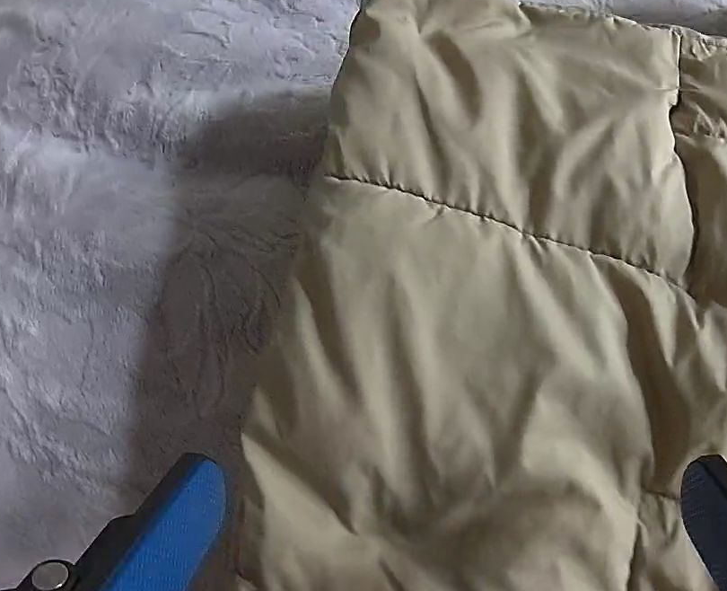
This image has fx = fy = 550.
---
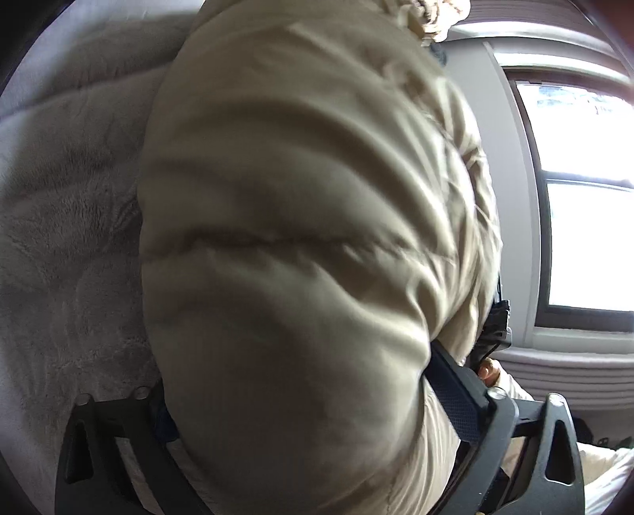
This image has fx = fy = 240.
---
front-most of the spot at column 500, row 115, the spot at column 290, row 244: spot at column 290, row 244
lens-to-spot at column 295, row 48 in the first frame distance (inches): 9
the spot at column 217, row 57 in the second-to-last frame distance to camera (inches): 9
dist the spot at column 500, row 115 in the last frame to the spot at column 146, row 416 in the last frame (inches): 48
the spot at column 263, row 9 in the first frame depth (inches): 9
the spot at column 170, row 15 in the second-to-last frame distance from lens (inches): 10
